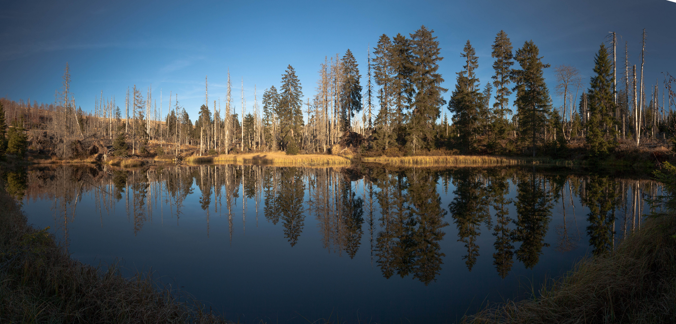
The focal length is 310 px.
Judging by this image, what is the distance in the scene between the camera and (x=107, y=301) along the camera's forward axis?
11.2ft

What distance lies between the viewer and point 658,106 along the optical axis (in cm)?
2806

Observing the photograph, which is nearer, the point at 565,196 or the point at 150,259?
the point at 150,259

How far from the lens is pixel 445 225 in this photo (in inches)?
326

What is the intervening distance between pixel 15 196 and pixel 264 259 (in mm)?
14001

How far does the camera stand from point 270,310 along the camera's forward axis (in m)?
4.24

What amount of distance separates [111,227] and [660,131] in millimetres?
53357

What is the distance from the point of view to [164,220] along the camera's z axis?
9648 millimetres

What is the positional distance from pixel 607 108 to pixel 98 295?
37510mm

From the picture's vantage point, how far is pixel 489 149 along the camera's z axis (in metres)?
35.4

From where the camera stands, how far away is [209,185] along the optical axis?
1738cm

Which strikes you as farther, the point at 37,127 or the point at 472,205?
the point at 37,127

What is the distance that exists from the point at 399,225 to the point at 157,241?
6.14m

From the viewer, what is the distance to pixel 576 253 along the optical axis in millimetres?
6055

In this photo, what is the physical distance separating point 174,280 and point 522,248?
267 inches

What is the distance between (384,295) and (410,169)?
2141 cm

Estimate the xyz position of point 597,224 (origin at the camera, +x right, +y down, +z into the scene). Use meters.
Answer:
(6.68, 1.61, 7.87)

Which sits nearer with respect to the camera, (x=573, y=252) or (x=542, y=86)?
(x=573, y=252)

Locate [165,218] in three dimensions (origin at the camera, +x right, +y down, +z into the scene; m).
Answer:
(-5.56, 1.83, 9.84)

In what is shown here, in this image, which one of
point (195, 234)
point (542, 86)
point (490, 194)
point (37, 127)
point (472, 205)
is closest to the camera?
point (195, 234)

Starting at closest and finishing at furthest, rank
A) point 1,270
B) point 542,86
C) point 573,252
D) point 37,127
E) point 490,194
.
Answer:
point 1,270, point 573,252, point 490,194, point 542,86, point 37,127

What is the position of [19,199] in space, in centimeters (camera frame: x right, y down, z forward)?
(-1274, 152, 1223)

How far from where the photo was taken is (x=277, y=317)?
405 cm
